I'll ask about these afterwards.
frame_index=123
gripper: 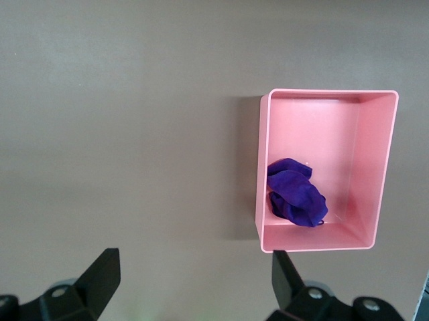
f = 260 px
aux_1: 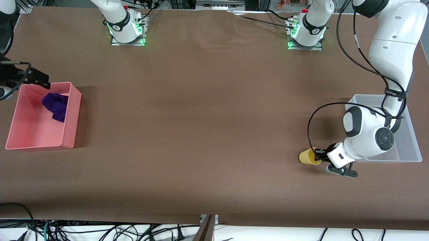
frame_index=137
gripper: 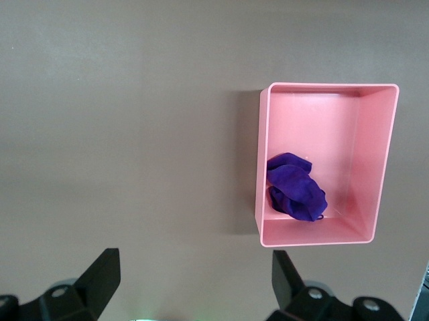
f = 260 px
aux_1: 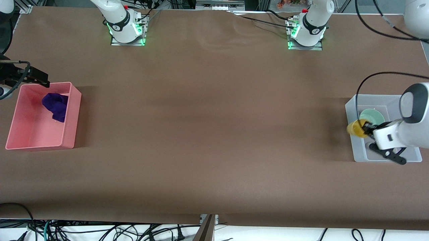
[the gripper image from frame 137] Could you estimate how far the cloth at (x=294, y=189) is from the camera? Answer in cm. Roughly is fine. approximately 55 centimeters
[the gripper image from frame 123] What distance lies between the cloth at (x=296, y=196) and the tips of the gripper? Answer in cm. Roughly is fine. approximately 43 centimeters
